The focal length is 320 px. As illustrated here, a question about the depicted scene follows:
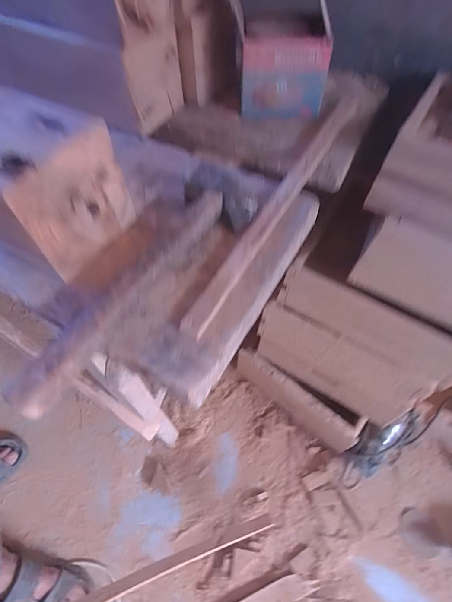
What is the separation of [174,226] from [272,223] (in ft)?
0.381

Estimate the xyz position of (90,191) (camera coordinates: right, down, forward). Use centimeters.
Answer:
(-13.5, -10.9, 32.3)

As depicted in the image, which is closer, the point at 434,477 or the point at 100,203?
the point at 100,203

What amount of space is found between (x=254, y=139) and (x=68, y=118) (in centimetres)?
29.9

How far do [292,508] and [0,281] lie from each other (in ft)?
2.687

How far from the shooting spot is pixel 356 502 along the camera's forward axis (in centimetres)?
80.8

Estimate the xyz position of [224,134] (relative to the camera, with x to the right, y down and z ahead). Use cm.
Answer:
(-0.2, -28.0, 54.6)

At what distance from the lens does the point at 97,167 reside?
1.040 feet

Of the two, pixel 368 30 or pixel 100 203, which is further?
pixel 368 30

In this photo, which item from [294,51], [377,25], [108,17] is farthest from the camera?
[377,25]

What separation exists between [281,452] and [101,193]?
811 millimetres

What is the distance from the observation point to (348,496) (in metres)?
0.813

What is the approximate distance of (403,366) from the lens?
24.04 inches

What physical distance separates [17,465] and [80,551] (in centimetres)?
26.8

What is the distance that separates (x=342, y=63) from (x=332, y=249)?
42.1 centimetres

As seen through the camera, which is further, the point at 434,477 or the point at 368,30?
the point at 434,477

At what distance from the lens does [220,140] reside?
55.6 cm

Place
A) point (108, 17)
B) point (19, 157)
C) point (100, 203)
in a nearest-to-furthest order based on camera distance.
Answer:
point (19, 157) < point (100, 203) < point (108, 17)

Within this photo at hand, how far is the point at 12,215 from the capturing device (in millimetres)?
271

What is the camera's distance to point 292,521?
31.34 inches

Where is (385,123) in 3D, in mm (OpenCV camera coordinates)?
(369, -411, 749)

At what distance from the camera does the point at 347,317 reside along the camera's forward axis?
2.026 ft

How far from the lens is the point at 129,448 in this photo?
0.884 metres
